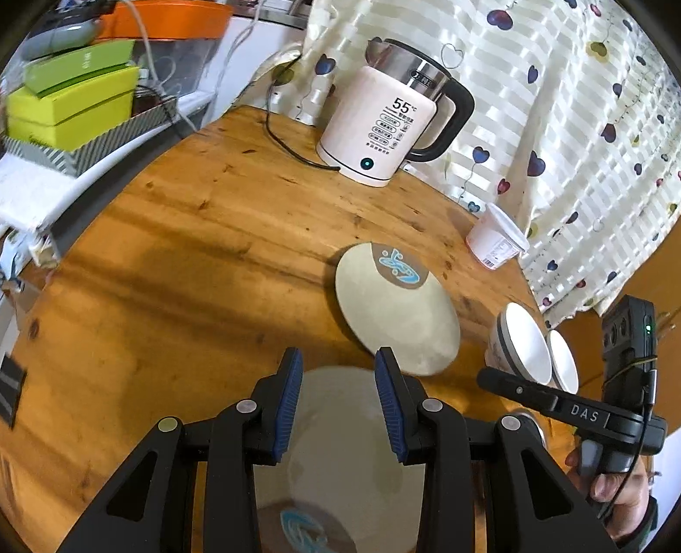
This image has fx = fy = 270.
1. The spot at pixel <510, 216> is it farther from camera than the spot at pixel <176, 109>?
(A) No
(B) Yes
B
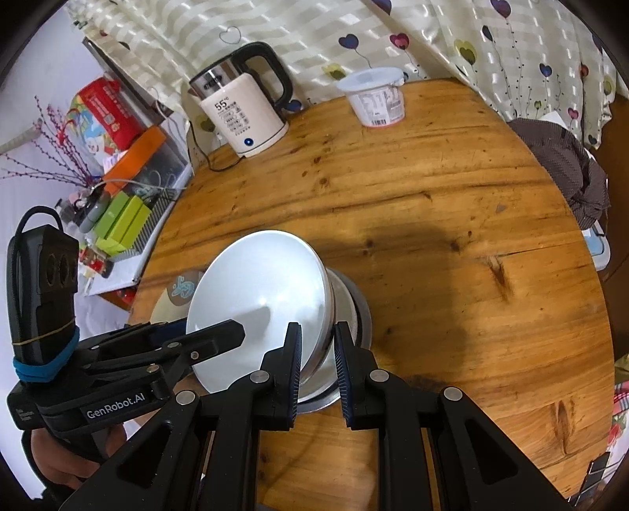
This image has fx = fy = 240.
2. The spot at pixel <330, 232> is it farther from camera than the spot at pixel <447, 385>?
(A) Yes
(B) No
A
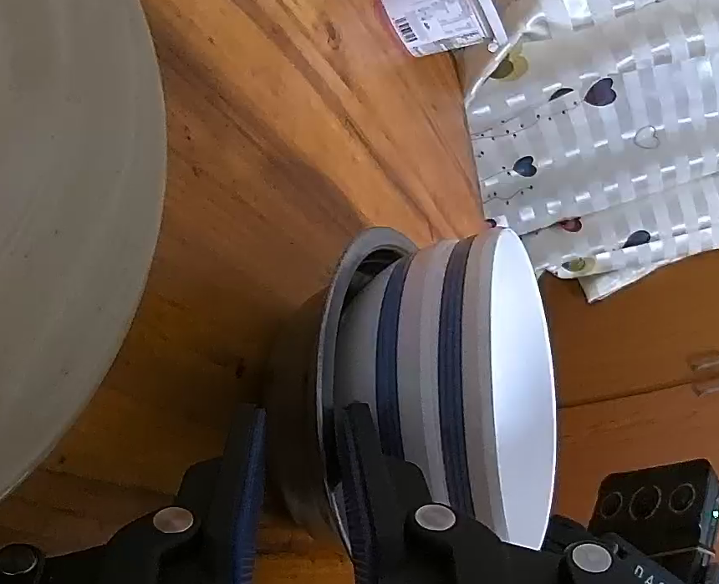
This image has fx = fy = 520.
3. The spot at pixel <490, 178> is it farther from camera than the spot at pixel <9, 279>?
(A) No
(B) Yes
B
